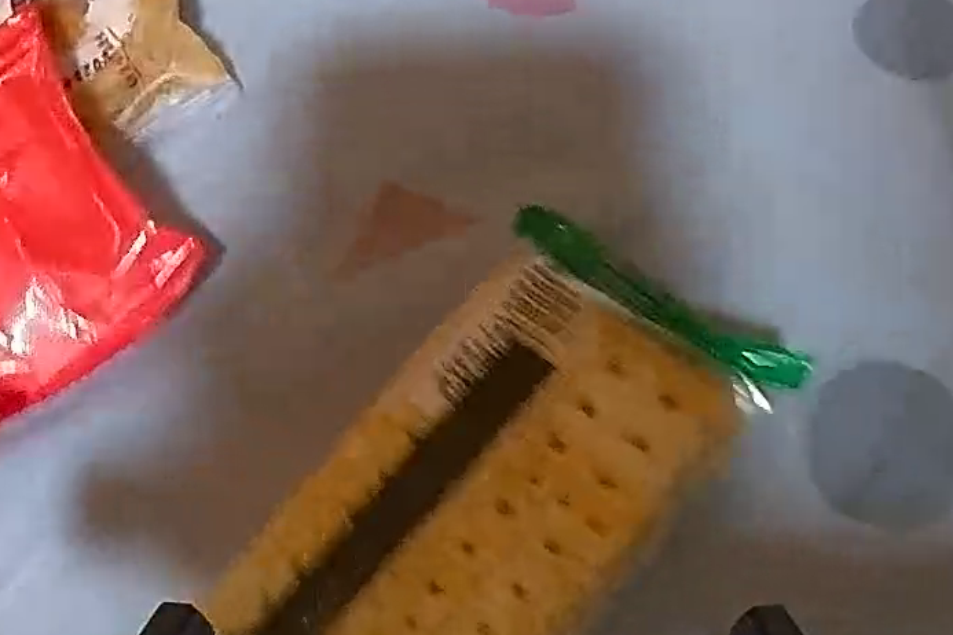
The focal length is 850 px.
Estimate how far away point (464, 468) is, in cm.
12.9
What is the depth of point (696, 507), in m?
0.136
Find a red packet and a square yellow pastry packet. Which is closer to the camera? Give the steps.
Red packet: at (48, 264), depth ≈ 16.4 cm
Square yellow pastry packet: at (469, 525), depth ≈ 12.4 cm
Compare the depths: 12.4 < 16.4
Answer: square yellow pastry packet
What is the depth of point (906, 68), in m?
0.164
